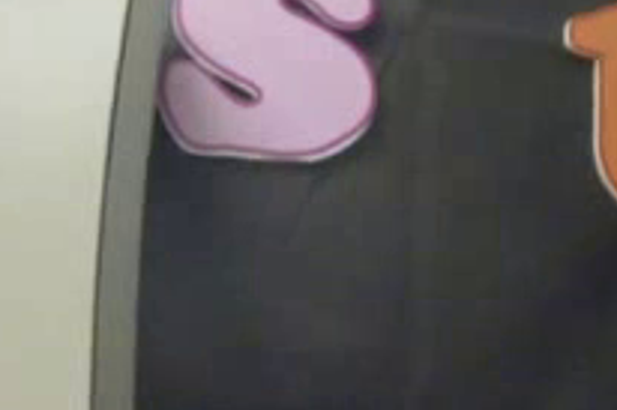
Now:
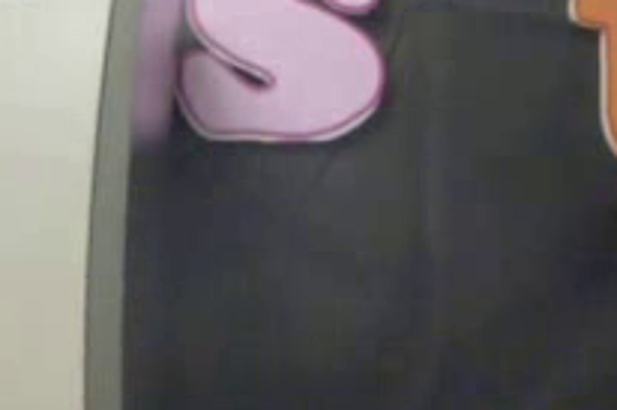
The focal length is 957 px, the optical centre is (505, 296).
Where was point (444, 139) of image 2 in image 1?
[435, 164]
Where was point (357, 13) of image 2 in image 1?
[350, 29]
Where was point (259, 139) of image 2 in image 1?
[244, 156]
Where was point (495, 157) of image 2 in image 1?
[485, 185]
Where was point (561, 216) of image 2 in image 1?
[550, 250]
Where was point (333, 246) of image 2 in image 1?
[317, 272]
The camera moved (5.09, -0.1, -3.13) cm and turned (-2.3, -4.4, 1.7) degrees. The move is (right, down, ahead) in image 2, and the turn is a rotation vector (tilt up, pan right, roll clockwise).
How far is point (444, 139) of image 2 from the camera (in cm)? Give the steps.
Same point in image 1: (435, 164)
Lens distortion: too large to triangulate
Depth: about 85.6 cm
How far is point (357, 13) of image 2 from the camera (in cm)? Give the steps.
Same point in image 1: (350, 29)
Lens distortion: too large to triangulate
Depth: about 85.0 cm
